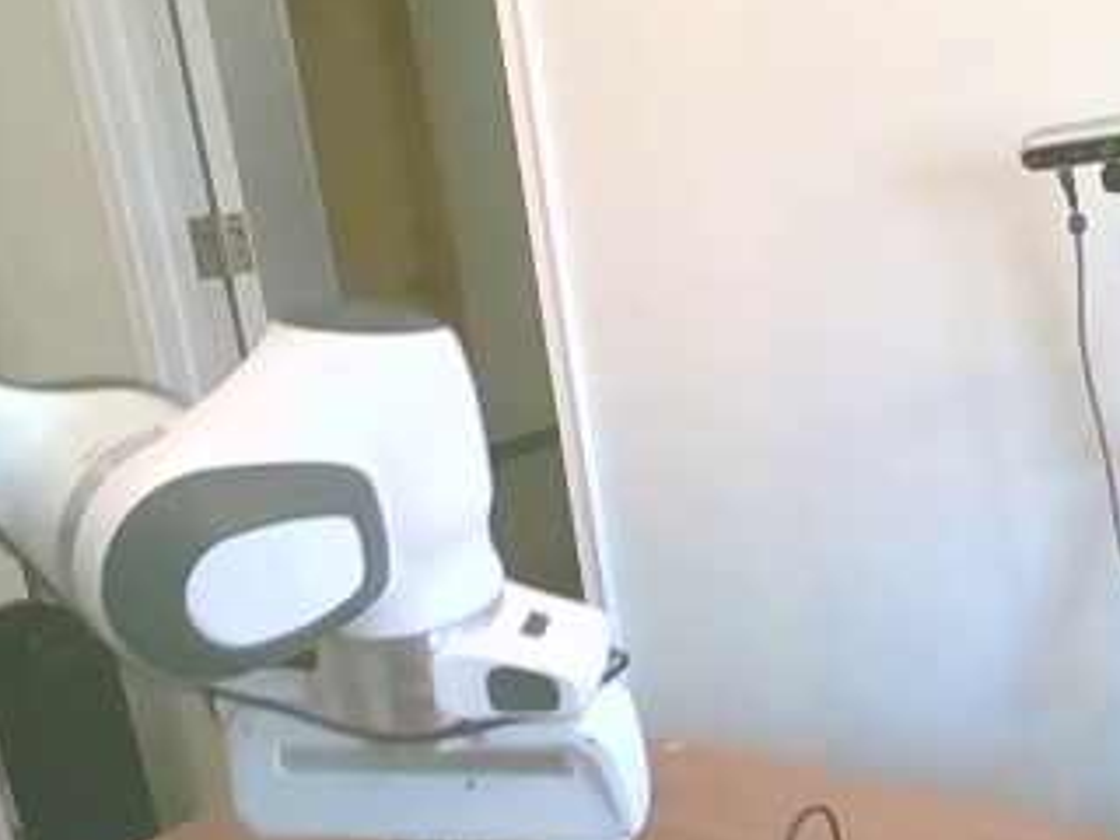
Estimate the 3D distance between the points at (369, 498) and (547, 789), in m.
0.171
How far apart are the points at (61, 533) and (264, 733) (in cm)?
15.3
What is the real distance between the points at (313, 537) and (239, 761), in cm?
18.1
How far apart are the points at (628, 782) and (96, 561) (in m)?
0.247
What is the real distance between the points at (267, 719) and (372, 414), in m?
0.177
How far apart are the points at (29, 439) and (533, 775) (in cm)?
26.0
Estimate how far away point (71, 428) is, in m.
0.570
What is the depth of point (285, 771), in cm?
64.8
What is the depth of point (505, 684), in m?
0.591
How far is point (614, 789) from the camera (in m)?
0.619
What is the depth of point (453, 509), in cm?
57.1
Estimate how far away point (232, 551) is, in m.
0.501
